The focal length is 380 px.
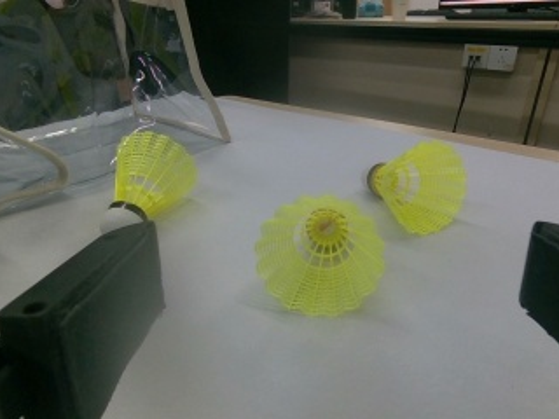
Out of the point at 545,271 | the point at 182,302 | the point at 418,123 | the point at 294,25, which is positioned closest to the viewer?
the point at 545,271

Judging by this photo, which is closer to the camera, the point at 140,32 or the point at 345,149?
the point at 140,32

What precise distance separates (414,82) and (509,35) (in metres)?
0.359

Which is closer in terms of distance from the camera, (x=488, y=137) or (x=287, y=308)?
(x=287, y=308)

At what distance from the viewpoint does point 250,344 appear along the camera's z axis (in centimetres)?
18.4

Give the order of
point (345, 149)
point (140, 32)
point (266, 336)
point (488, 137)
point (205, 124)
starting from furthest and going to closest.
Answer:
1. point (488, 137)
2. point (205, 124)
3. point (345, 149)
4. point (140, 32)
5. point (266, 336)

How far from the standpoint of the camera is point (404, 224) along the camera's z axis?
0.259 m

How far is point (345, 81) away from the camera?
5.487ft

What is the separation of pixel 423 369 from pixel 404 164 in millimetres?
153

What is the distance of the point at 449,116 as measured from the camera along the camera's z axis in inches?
56.92

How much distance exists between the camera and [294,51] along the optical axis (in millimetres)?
1785

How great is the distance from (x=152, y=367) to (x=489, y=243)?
214mm

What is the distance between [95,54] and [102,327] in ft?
1.150

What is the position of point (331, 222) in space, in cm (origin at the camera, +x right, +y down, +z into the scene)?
(3.3, 0.8, 23.6)

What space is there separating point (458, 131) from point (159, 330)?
4.965ft

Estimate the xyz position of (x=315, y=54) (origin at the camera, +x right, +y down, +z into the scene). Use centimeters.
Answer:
(16.6, -70.5, 171.7)

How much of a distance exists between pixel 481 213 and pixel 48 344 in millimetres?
290

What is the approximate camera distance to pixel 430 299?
202 millimetres

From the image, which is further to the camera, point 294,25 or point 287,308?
point 294,25

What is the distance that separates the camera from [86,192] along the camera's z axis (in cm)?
34.6

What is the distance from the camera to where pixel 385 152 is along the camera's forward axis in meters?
0.397

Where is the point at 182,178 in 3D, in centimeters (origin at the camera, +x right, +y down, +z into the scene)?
(-7.4, -2.4, 29.9)

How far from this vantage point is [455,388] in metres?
0.154
